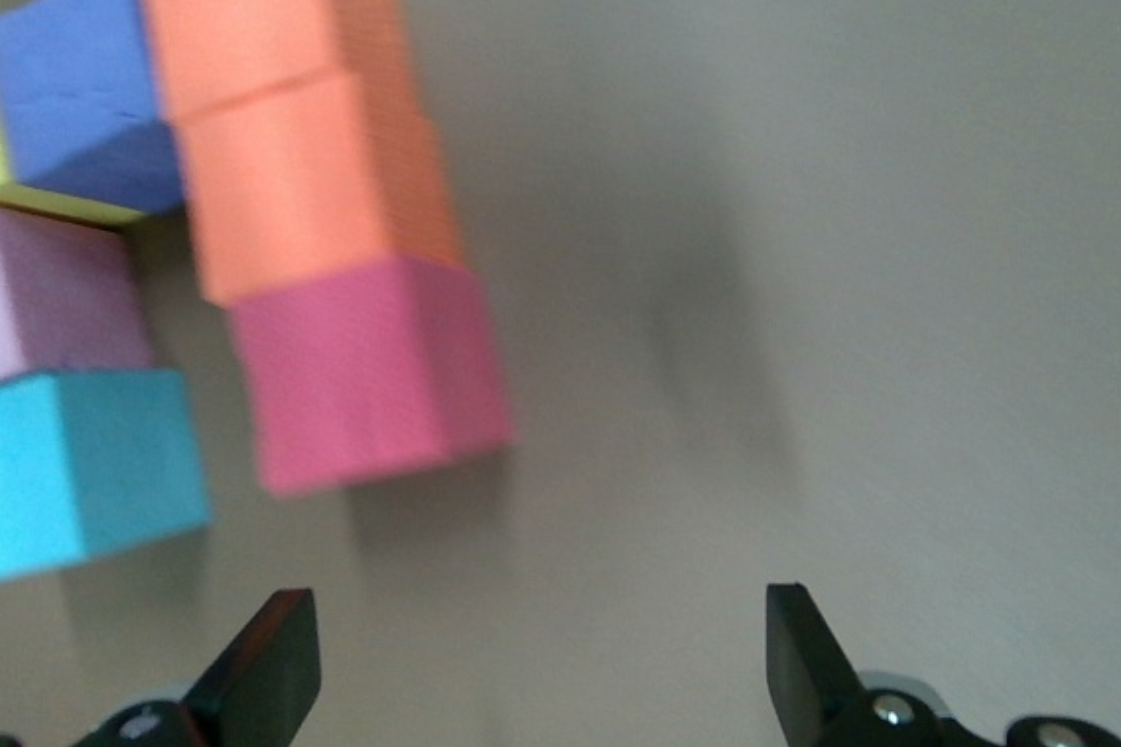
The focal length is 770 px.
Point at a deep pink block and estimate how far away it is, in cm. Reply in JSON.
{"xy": [373, 365], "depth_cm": 21.8}
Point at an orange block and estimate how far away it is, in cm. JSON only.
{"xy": [316, 180], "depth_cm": 22.7}
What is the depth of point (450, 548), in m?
0.27
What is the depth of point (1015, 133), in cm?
23.7
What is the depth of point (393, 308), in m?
0.22
